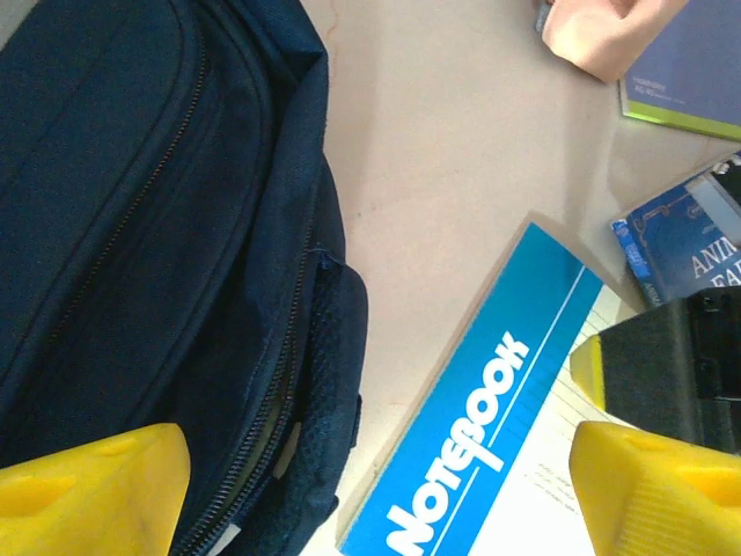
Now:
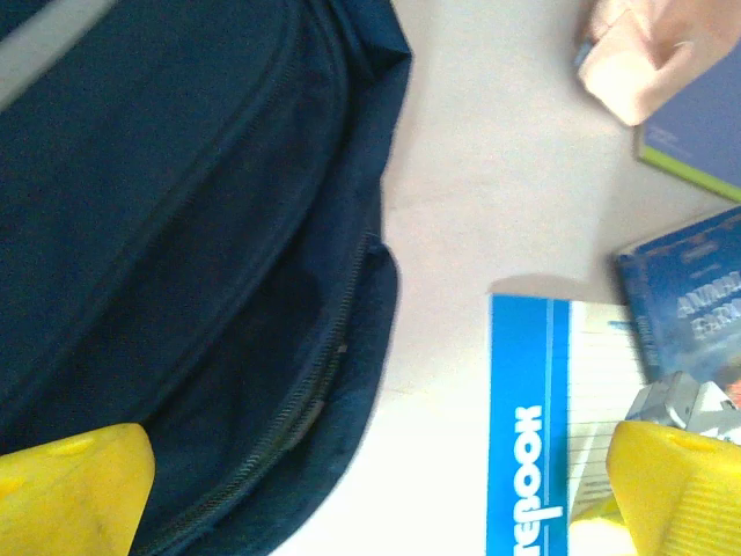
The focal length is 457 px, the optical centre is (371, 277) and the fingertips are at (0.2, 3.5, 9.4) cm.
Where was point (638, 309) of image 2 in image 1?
[642, 277]
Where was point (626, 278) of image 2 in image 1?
[625, 246]
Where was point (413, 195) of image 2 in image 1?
[380, 196]
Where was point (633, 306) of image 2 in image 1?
[637, 275]
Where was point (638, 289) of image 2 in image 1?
[638, 255]
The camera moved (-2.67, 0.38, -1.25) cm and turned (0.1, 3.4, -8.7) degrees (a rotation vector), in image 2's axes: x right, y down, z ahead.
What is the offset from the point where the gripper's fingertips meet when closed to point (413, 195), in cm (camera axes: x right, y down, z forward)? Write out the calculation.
Match in image 1: (380, 196)
Lens distortion: small
Without the rotation = (380, 196) rotated by (-0.1, -3.4, 8.7) degrees = (365, 197)
Parallax in x = 365 − 413 = -48 px
Pixels from centre = 365 − 371 = -6 px
Depth = (focal length × move right − pixels from centre × move ahead) / parallax = (457 × (-2.67) − (-6) × (-1.25)) / (-48) = (-1220.19 − 7.5) / (-48) = -1227.69 / (-48) = 25.6 cm
Right of the camera = (x − centre x) × depth / focal length = (413 − 371) × 25.6 / 457 = 2.4 cm
Down from the camera = (y − centre y) × depth / focal length = (195 − 277) × 25.6 / 457 = -4.6 cm
Offset = (right, down, depth) − fingertips = (2.4, -4.6, 25.6) − (0.2, 3.5, 9.4) = (2.2, -8.1, 16.2) cm
Is that point where the fingertips would close? no
